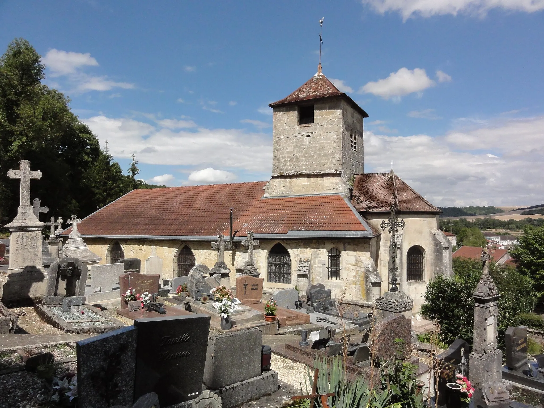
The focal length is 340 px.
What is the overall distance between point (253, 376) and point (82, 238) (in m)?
21.0

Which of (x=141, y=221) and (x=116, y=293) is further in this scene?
(x=141, y=221)

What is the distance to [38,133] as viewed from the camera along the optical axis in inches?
1022

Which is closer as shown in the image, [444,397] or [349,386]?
[349,386]

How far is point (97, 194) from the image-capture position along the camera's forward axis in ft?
123

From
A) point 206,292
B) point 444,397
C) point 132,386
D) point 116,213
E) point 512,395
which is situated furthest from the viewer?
point 116,213

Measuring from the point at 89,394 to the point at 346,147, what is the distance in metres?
17.5

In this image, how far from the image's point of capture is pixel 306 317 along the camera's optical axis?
11.8 metres

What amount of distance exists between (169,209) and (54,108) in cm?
1377

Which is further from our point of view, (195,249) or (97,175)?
(97,175)

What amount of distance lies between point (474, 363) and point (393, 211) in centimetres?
464

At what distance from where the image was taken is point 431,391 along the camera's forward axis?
6734mm

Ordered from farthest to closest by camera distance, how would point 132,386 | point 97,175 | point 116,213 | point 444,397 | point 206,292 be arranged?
1. point 97,175
2. point 116,213
3. point 206,292
4. point 444,397
5. point 132,386

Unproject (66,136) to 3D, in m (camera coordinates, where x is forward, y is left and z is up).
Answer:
(36.00, 21.62, 7.13)

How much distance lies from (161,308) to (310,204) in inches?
395

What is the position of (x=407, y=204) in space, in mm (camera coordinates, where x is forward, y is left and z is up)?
(18000, -7113, -21)

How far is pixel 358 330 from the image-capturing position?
11.5 metres

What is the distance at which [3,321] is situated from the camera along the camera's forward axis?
7.26 m

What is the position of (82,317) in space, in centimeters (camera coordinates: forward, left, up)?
(959, 531, -318)

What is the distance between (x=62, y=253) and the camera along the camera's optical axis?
17.0 meters

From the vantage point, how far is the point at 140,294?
12312mm

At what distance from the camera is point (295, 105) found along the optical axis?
65.1ft

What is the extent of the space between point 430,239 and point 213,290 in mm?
12167
